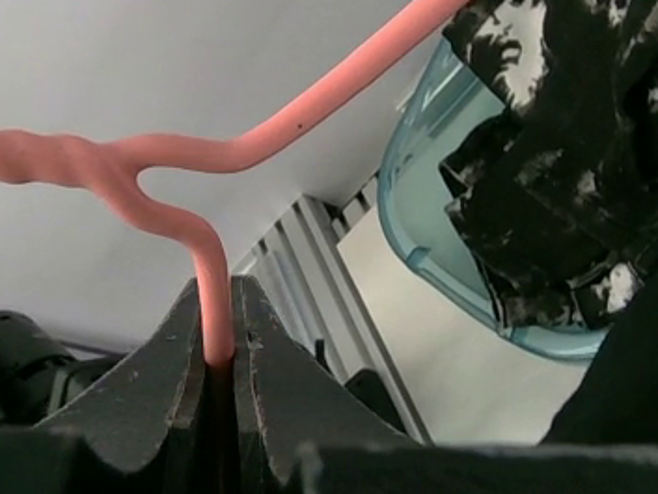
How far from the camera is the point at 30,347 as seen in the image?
1.001 ft

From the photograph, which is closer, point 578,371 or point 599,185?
point 599,185

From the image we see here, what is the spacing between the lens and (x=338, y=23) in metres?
0.617

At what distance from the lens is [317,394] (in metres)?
0.088

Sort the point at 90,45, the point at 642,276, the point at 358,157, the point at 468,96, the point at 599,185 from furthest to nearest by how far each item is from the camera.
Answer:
the point at 358,157
the point at 468,96
the point at 90,45
the point at 599,185
the point at 642,276

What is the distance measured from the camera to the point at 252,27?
59.2cm

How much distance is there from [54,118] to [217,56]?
0.485ft

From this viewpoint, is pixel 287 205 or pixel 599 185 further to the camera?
pixel 287 205

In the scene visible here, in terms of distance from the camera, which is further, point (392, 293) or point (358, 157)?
point (358, 157)

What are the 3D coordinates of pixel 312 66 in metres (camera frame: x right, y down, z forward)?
(-0.015, -0.160, 0.640)

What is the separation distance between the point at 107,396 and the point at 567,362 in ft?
1.279

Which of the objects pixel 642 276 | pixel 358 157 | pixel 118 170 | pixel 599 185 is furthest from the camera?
pixel 358 157

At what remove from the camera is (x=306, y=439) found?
73 mm

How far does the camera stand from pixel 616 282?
423mm

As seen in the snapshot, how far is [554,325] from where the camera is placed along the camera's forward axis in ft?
1.438

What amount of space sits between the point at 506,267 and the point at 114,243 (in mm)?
418

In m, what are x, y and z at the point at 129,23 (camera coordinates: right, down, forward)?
(-0.158, -0.177, 0.553)

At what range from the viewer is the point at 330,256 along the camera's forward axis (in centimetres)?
71.0

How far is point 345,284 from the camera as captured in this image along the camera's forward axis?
686mm

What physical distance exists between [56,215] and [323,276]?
263mm

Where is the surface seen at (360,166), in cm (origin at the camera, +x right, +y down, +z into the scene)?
(3.1, -8.3, 75.6)

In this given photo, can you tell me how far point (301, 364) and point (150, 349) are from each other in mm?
21

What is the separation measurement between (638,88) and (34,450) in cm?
41.6
